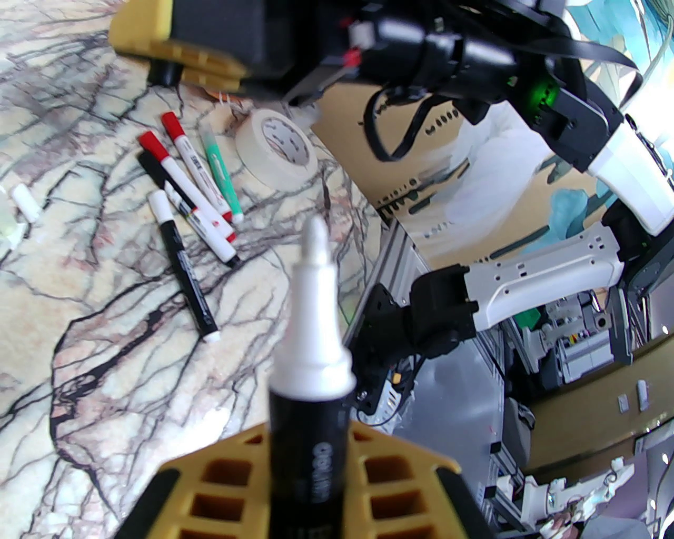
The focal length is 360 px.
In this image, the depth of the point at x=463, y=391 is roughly 59.7 cm.
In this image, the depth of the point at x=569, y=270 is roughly 28.2 cm.
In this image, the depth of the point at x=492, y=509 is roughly 49.5 cm.
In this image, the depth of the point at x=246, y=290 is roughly 34.0 cm.
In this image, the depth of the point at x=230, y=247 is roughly 32.9 cm.
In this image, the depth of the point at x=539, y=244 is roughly 59.5 cm.
